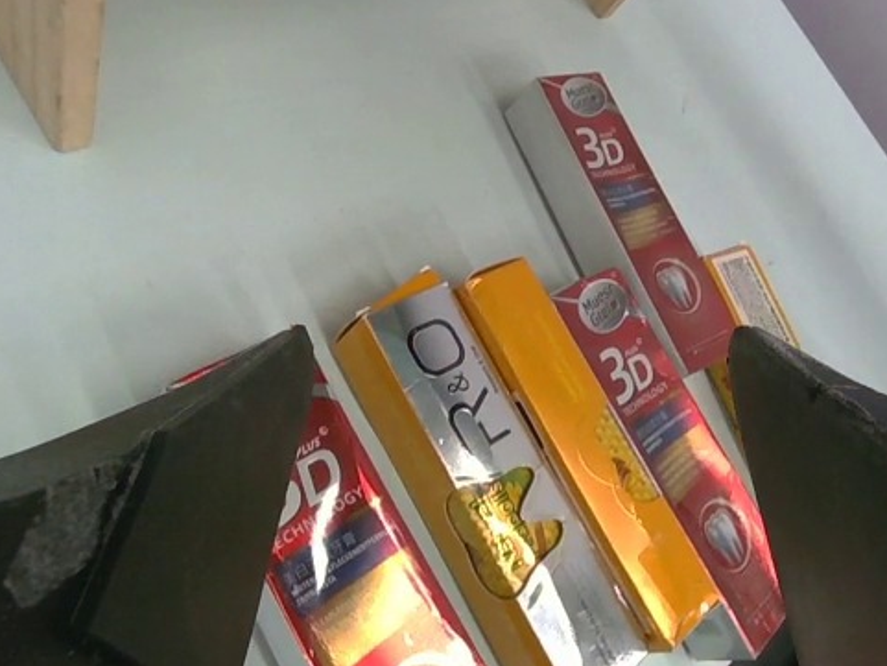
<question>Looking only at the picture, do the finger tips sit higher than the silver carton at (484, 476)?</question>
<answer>yes</answer>
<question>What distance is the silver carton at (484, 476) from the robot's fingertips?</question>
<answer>17.1 centimeters</answer>
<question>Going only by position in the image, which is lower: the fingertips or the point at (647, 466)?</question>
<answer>the point at (647, 466)</answer>
